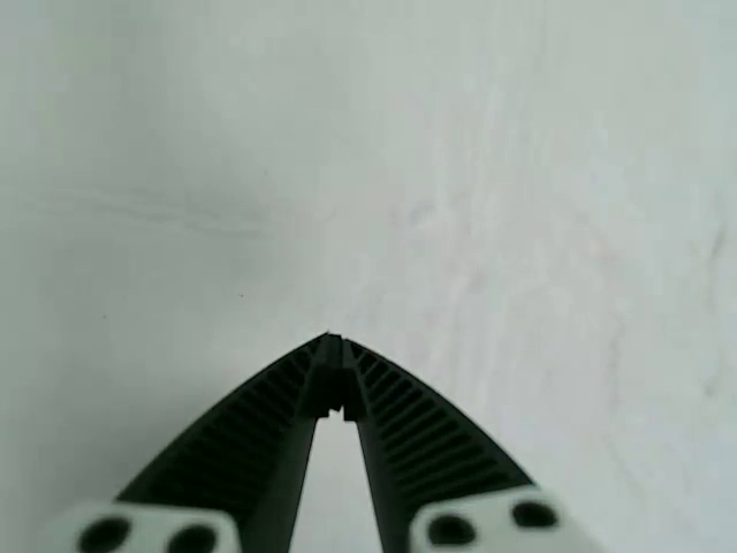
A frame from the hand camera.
What depth would a depth sensor at the camera report for the spot at pixel (576, 446) (centimetres)? Number only.
=> 18.1
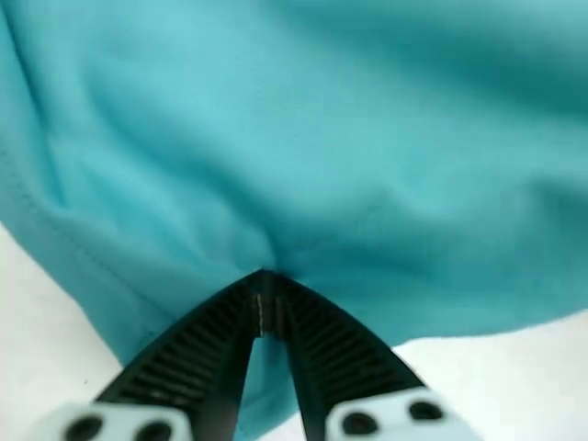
What depth would a depth sensor at the camera report for the spot at pixel (578, 372) (centimetres)? Number only.
=> 12.4
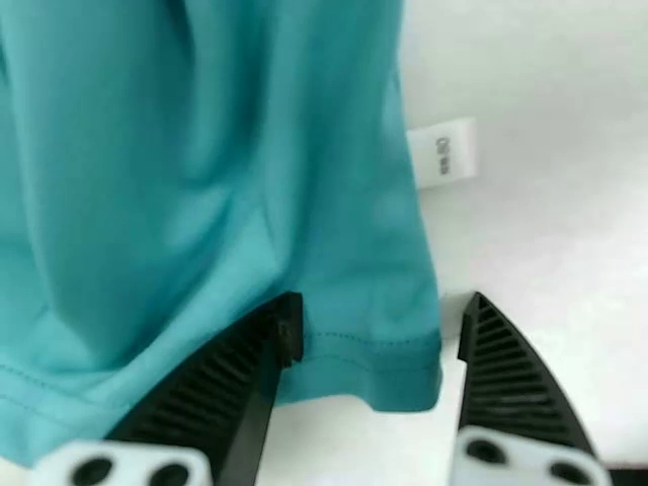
What depth would a depth sensor at the camera report for the spot at pixel (585, 205) (centimetres)? Number only.
=> 10.9
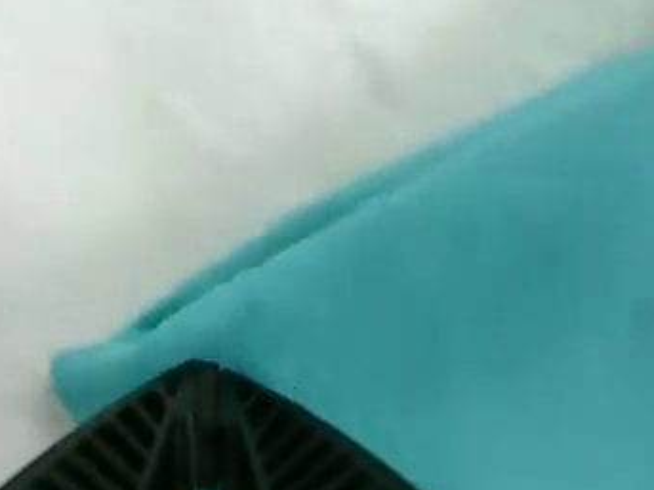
What depth would a depth sensor at the camera report for the spot at pixel (218, 265) (centimetres)? Number only.
=> 13.7
